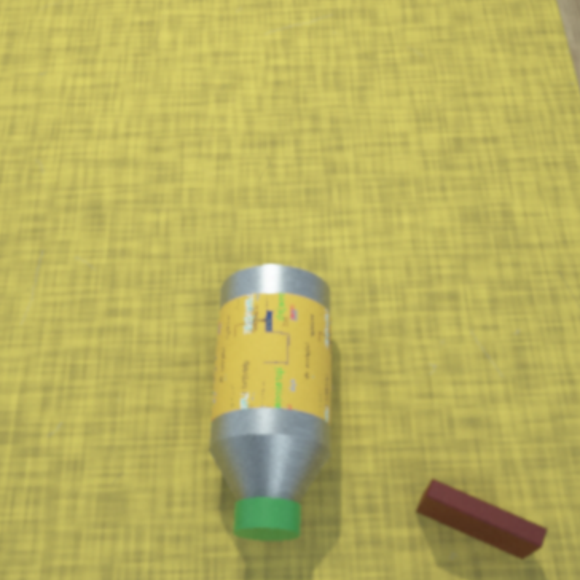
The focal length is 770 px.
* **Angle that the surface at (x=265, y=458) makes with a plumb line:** 57 degrees
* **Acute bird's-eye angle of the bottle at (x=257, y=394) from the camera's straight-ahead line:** 2 degrees
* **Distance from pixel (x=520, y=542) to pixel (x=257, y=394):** 13.4 centimetres
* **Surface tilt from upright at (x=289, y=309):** 75 degrees
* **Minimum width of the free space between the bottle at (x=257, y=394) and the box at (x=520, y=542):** 4.6 centimetres
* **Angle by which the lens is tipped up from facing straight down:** 29 degrees
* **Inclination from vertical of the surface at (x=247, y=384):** 69 degrees
